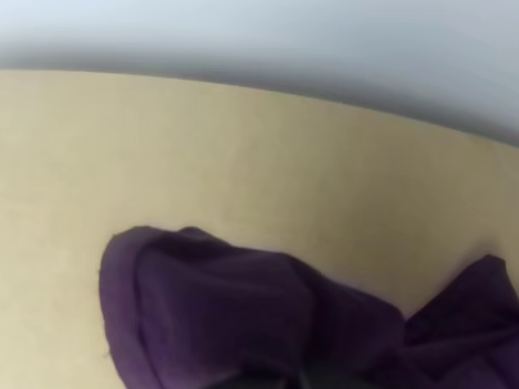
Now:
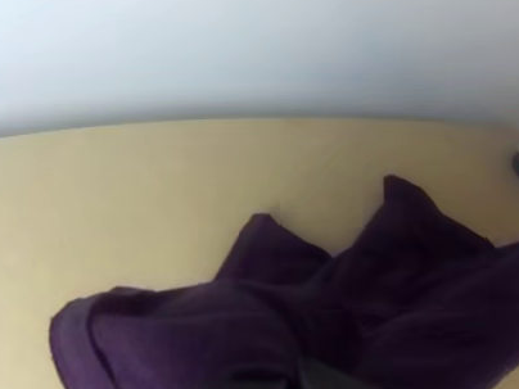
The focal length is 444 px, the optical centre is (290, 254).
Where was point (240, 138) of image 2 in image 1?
[435, 151]
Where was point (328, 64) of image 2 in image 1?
[518, 80]
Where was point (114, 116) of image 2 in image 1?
[270, 69]
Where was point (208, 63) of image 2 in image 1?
[402, 40]
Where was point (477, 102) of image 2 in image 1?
out of view
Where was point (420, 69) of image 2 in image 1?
out of view
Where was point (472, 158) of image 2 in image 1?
out of view
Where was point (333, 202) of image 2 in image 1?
out of view
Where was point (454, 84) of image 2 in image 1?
out of view
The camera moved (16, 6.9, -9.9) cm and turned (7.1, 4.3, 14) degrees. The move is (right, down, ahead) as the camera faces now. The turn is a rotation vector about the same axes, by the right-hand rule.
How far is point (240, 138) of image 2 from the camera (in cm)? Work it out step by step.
In image 1: (435, 151)
Lens distortion: too large to triangulate
Estimated depth ≈ 56.2 cm
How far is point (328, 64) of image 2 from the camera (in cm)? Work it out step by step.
In image 1: (518, 80)
Lens distortion: too large to triangulate
Estimated depth ≈ 68.9 cm
